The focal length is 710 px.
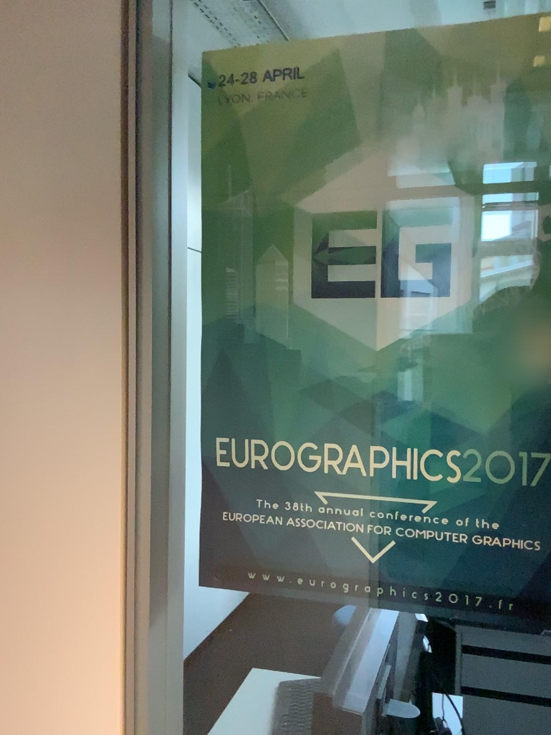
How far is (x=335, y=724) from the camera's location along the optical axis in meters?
1.01

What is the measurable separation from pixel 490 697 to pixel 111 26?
1269mm

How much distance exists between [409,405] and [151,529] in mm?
302

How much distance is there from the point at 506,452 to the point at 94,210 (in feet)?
1.61

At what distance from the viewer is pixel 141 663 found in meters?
0.75

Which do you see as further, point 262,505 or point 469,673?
point 469,673

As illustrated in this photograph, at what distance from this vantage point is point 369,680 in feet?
3.37

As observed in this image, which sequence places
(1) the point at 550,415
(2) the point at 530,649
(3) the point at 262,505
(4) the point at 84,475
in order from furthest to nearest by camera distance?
(2) the point at 530,649 → (3) the point at 262,505 → (4) the point at 84,475 → (1) the point at 550,415

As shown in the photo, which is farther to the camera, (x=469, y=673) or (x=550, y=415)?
(x=469, y=673)

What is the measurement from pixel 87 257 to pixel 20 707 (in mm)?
499

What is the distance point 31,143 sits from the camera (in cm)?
76

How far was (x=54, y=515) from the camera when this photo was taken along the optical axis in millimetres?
770

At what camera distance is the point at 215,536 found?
33.1 inches

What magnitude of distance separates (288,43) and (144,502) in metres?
0.59

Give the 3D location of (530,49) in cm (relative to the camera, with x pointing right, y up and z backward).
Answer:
(25, 32, -71)

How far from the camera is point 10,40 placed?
760 mm

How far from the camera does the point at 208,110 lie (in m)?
0.81

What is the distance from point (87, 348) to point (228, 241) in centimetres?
20

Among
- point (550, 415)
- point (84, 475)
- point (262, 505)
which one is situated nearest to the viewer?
point (550, 415)

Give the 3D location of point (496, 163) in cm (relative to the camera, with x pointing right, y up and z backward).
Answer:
(22, 21, -72)

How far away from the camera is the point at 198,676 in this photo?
2.09 metres

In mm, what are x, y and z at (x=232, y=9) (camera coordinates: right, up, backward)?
(-81, 666, -1337)

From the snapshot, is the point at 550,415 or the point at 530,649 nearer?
the point at 550,415
